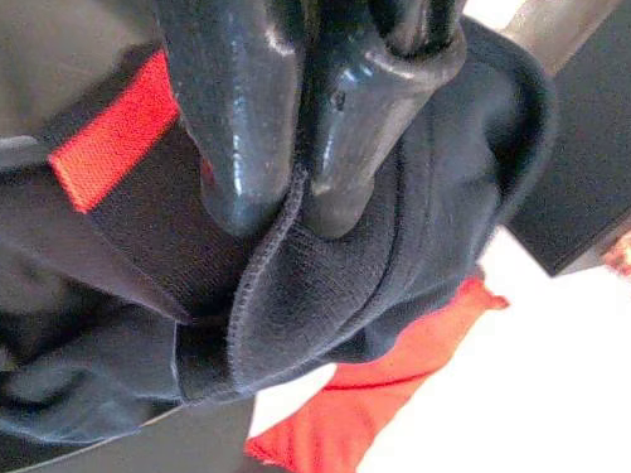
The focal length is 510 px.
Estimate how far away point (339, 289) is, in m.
0.099
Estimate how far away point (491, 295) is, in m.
0.802
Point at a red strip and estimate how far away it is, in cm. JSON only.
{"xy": [110, 141], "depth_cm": 10.2}
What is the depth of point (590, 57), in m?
0.914
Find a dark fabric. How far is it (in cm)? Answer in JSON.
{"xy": [354, 293], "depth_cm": 10.1}
